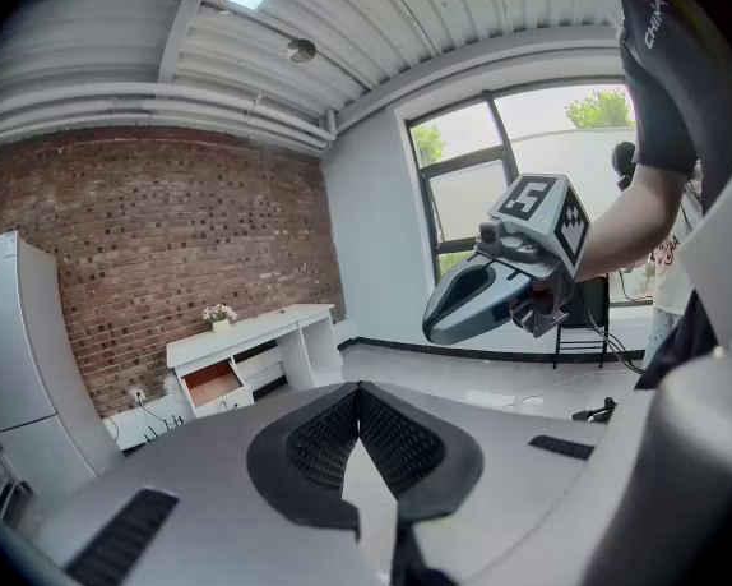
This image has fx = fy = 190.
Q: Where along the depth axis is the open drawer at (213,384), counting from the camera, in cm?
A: Estimated at 92.1 centimetres.
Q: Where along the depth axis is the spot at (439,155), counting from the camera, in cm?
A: Estimated at 176.6 centimetres.
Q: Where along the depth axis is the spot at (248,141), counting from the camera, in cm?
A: Estimated at 149.4 centimetres.
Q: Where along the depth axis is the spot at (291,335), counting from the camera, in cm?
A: Estimated at 149.8 centimetres.
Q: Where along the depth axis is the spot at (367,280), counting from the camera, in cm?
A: Estimated at 234.5 centimetres.
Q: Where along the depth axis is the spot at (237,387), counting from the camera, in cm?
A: Estimated at 96.4 centimetres.
